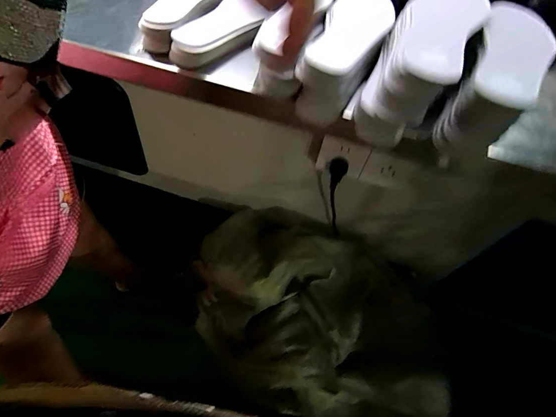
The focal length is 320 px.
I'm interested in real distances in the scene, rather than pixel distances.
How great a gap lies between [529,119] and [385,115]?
23.0cm

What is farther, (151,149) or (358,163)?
(151,149)

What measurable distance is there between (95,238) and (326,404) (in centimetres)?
65.7

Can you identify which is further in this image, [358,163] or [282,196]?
[282,196]

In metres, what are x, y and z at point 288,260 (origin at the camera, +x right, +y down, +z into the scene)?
(0.021, 0.107, 0.669)

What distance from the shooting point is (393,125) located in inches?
13.80

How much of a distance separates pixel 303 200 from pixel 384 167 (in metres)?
0.23

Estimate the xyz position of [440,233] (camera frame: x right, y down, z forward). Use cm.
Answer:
(37.6, 5.8, 78.4)

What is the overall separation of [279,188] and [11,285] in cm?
56.6

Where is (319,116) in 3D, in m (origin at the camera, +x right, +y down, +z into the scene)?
(0.048, -0.108, 0.381)

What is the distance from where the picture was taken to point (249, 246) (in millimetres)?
720

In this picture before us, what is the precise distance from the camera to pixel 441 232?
780mm

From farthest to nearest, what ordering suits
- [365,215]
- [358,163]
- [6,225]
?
[365,215] → [358,163] → [6,225]

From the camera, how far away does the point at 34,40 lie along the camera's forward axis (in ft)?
0.60

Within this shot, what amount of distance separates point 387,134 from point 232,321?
52.0cm

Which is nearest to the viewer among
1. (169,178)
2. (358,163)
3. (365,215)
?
(358,163)

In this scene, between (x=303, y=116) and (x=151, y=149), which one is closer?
(x=303, y=116)

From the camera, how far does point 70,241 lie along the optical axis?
526mm

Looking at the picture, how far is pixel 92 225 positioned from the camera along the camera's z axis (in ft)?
2.23

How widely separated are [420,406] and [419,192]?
18.31 inches

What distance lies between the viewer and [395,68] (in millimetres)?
326

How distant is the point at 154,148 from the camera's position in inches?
32.11

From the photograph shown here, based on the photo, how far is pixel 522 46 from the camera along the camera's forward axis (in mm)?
434
